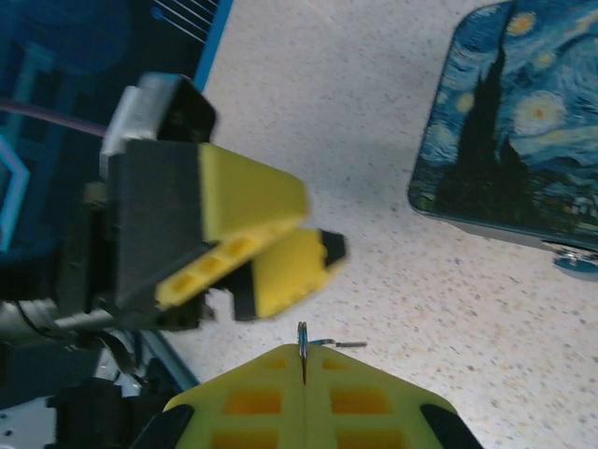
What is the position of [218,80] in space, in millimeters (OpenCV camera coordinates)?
(-138, -247, 611)

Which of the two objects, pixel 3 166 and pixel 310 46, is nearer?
pixel 310 46

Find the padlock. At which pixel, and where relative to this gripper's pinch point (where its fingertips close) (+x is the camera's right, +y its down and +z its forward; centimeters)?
(575, 262), offset (14.3, -1.7, 9.8)

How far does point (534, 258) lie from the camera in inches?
9.25

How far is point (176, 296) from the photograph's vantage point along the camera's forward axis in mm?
130

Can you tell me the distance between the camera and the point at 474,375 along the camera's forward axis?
24.6 cm

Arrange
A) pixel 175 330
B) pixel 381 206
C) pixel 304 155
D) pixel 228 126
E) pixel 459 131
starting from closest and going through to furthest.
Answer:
pixel 175 330
pixel 459 131
pixel 381 206
pixel 304 155
pixel 228 126

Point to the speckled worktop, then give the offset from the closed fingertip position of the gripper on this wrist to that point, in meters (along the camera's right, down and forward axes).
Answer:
(374, 122), offset (0.070, -0.137, 0.261)

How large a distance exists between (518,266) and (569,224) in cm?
8.5

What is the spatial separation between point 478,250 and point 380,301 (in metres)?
0.089

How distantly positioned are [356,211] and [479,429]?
195mm

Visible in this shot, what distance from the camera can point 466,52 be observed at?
0.709 feet

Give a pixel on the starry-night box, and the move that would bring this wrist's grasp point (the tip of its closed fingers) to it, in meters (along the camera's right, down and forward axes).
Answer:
(505, 122), offset (0.107, -0.091, 0.100)

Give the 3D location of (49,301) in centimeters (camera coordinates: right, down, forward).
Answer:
(-11.9, 3.5, 17.2)

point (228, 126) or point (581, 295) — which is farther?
point (228, 126)

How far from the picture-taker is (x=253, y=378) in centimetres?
7.3

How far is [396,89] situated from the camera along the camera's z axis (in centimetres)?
34.2

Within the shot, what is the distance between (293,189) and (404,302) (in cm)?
19.9

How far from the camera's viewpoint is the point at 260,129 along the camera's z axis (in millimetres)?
491

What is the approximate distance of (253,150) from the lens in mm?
492

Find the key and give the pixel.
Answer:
(303, 335)
